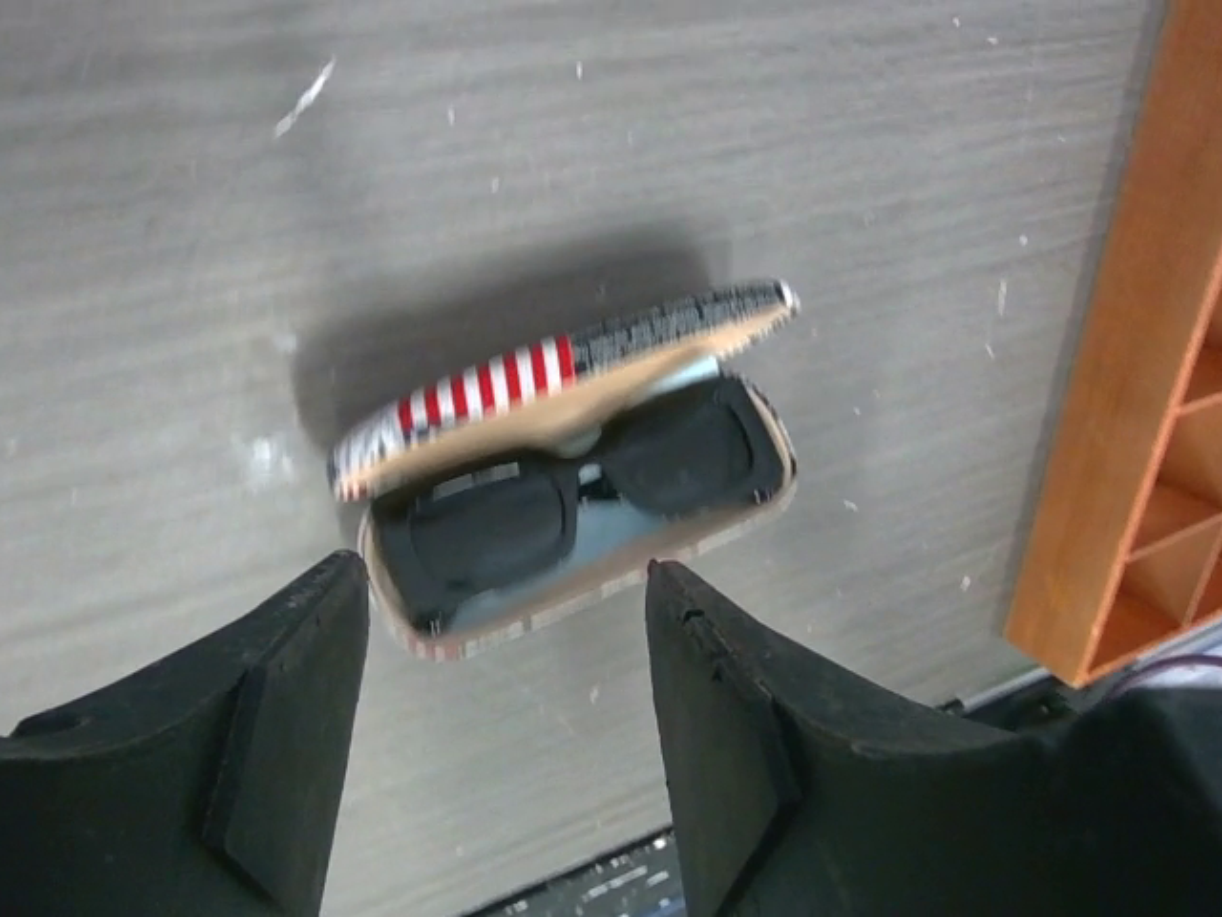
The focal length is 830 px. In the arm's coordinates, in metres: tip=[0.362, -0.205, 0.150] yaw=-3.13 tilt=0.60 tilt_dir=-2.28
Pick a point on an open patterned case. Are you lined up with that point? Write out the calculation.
Open patterned case: at (606, 575)
Spot straight below the gripper: (337, 359)
Error right in the image ≈ 0.075 m
Error up in the image ≈ -0.075 m
Image right, in the arm's axes = (cos(yaw), sin(yaw)) = (cos(-3.13), sin(-3.13)) = (-1.000, -0.012)
Image up, in the arm's axes = (-sin(yaw), cos(yaw)) = (0.012, -1.000)
Move = error right × image right + error up × image up = 0.075 × (-1.000, -0.012) + (-0.075) × (0.012, -1.000) = (-0.076, 0.074) m
New position = tip + move = (0.362, -0.205) + (-0.076, 0.074) = (0.286, -0.131) m
Length of the move = √((-0.076)² + 0.074²) = 0.106 m
Lined up (within 0.02 m)? 0.106 ≥ 0.02, so no
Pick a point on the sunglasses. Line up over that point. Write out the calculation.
Sunglasses: at (575, 493)
Spot straight below the gripper: (337, 359)
Error right in the image ≈ 0.070 m
Error up in the image ≈ -0.049 m
Image right, in the arm's axes = (cos(yaw), sin(yaw)) = (cos(-3.13), sin(-3.13)) = (-1.000, -0.012)
Image up, in the arm's axes = (-sin(yaw), cos(yaw)) = (0.012, -1.000)
Move = error right × image right + error up × image up = 0.070 × (-1.000, -0.012) + (-0.049) × (0.012, -1.000) = (-0.071, 0.048) m
New position = tip + move = (0.362, -0.205) + (-0.071, 0.048) = (0.291, -0.157) m
Length of the move = √((-0.071)² + 0.048²) = 0.086 m
Lined up before moving (within 0.02 m)? 0.086 ≥ 0.02, so no
